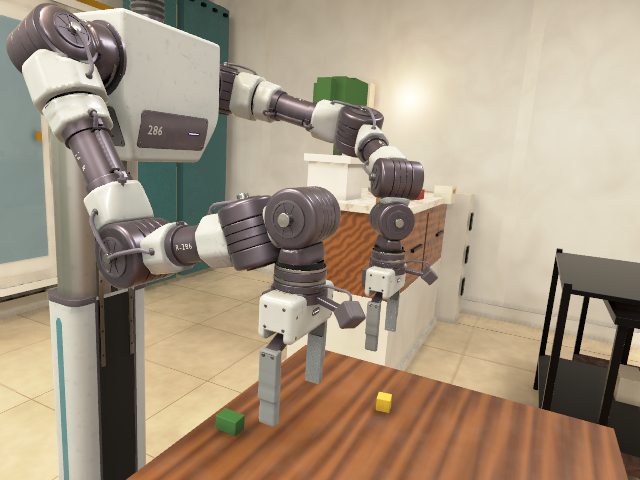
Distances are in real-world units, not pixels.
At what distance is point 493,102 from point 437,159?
0.613 meters

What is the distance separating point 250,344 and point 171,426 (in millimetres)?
955

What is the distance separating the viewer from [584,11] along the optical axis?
317.1cm

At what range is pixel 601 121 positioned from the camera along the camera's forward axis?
3.221 meters

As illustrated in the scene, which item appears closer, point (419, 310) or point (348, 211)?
point (348, 211)

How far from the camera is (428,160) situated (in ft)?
12.498

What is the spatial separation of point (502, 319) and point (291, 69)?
2993 millimetres

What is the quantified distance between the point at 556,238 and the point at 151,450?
315.7 cm

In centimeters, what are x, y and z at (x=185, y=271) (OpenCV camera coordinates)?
(-130.4, 30.5, 426.9)

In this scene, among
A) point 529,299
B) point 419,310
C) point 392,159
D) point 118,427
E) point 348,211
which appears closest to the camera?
point 392,159

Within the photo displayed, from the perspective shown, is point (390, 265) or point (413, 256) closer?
point (390, 265)

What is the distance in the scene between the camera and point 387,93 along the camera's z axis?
3.883 metres

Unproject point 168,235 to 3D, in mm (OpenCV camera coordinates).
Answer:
(-207, -6, 602)

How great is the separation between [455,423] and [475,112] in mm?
3223

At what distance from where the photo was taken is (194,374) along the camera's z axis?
8.271 ft

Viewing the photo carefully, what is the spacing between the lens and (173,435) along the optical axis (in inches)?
77.96

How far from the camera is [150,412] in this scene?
2139 mm

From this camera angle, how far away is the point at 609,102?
318.3cm

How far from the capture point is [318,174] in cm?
244.8

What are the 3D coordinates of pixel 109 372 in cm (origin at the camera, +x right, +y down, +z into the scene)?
(-50.2, 31.6, 105.1)

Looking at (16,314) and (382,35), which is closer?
(16,314)

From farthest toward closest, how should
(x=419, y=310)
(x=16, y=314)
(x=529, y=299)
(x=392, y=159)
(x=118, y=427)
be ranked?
(x=529, y=299)
(x=16, y=314)
(x=419, y=310)
(x=118, y=427)
(x=392, y=159)

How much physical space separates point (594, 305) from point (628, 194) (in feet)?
2.857
